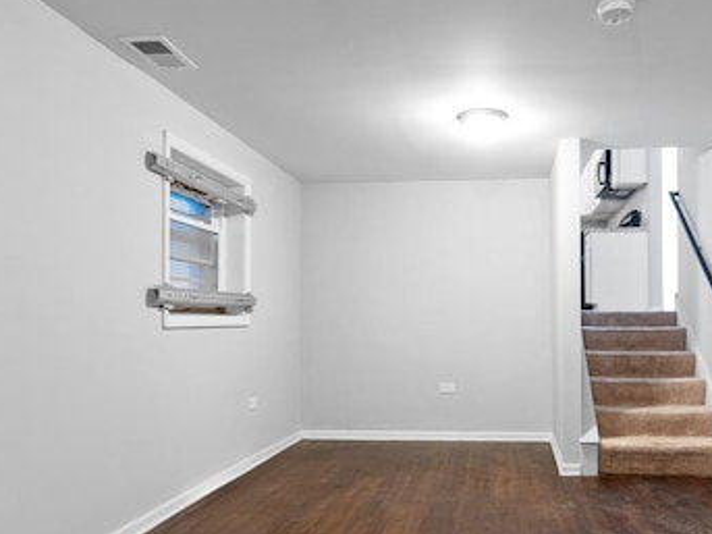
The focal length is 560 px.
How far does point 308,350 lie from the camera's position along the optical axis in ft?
17.7

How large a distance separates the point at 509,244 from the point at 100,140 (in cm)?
335

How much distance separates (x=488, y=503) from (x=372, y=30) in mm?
2606

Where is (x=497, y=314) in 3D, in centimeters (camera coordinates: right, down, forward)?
(132, 45, 498)

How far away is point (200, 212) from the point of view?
4111 millimetres

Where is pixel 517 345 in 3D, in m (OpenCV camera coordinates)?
(1.50, 0.73, 4.90)

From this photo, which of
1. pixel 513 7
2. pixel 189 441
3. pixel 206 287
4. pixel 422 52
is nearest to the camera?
pixel 513 7

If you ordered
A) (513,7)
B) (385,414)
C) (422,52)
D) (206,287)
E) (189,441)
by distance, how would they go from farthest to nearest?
(385,414) > (206,287) > (189,441) > (422,52) > (513,7)

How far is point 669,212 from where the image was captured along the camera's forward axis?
5.82 metres

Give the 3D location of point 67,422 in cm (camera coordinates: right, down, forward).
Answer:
(-121, 69, 261)

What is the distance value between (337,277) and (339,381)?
981 mm

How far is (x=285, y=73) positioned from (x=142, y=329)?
5.02 ft

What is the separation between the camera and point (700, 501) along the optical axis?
9.57 feet

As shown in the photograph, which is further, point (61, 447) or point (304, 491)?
point (304, 491)

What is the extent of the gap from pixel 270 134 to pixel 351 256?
1588 mm

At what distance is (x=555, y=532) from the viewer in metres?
2.62

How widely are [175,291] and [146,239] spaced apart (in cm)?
32

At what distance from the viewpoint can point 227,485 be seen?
3.82 metres

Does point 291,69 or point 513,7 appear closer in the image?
point 513,7

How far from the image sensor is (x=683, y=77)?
2.80 meters

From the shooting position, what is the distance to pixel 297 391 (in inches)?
209

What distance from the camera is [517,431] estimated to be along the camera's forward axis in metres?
4.82

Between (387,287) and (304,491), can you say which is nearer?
(304,491)
